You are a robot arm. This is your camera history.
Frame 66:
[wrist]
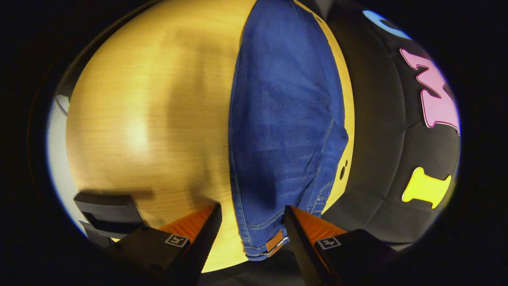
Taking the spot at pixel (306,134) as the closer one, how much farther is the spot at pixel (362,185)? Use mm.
About 245 mm
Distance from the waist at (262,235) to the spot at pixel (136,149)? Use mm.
About 163 mm
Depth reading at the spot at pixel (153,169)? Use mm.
About 83 mm
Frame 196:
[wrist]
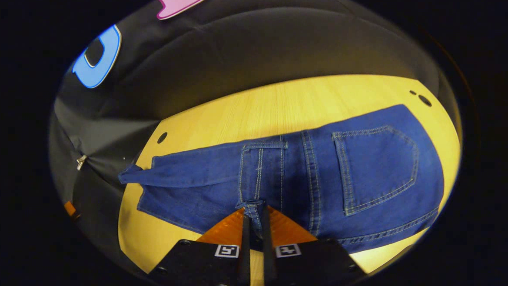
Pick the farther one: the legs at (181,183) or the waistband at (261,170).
The legs
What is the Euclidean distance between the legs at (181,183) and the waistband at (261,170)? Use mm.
About 151 mm
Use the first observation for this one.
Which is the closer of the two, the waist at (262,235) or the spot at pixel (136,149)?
The spot at pixel (136,149)
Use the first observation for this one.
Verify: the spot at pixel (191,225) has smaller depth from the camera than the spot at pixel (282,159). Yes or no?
Yes
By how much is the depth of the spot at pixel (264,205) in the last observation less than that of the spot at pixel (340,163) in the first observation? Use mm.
206 mm
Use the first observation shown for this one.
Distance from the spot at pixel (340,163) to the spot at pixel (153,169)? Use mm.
About 428 mm
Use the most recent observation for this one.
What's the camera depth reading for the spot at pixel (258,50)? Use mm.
About 250 mm
